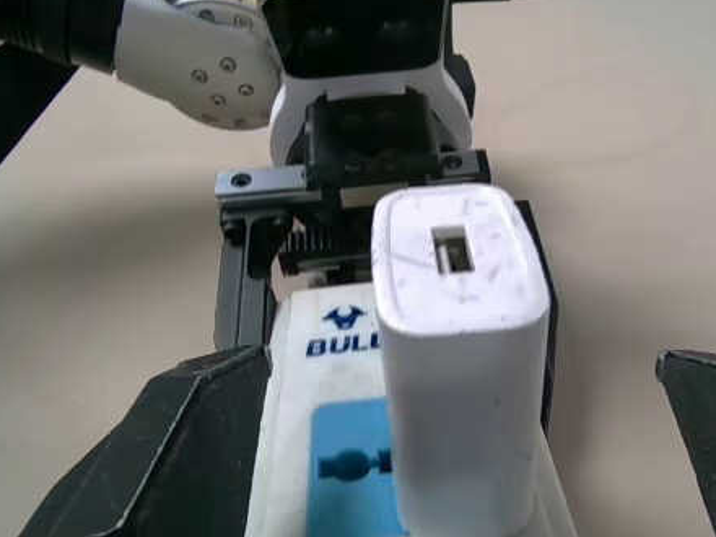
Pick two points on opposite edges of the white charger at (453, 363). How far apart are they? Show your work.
Physical size ≈ 2.4 cm
Edge pixels: (385, 370), (544, 354)
Size in pixels = √((544 - 385)² + (370 - 354)²) = 160 px
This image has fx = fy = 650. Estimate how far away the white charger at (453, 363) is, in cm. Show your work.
Depth = focal length · physical size / size in pixels = 650 · 2.4 / 160 = 9.8 cm
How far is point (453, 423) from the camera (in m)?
0.10
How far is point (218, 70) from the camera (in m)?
0.23
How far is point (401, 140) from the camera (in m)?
0.18
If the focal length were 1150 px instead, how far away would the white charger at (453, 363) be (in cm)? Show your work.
Depth = focal length · physical size / size in pixels = 1150 · 2.4 / 160 = 17.2 cm
